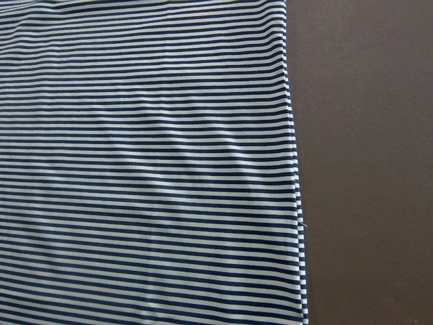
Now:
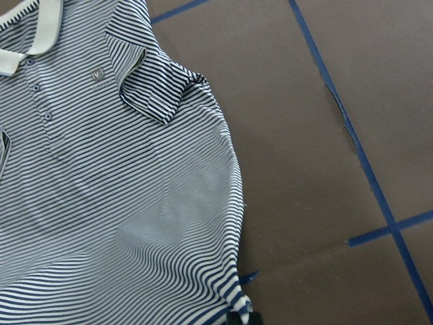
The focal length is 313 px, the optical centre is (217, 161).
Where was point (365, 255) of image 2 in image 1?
out of view
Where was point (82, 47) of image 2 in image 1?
out of view
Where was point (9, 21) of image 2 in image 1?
out of view
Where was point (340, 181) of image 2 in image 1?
out of view
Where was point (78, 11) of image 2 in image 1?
out of view
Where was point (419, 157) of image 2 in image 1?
out of view
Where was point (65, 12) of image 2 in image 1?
out of view
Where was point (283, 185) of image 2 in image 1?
[374, 261]
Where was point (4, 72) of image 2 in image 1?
out of view
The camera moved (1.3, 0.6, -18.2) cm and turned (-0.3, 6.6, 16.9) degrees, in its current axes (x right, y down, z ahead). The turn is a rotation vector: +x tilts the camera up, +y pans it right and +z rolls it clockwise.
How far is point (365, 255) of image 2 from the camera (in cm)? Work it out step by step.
Same point in image 1: out of view, so can't triangulate
Depth ~ 38.8 cm
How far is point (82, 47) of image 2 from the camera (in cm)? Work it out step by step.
Same point in image 1: out of view, so can't triangulate
Depth ~ 48.0 cm
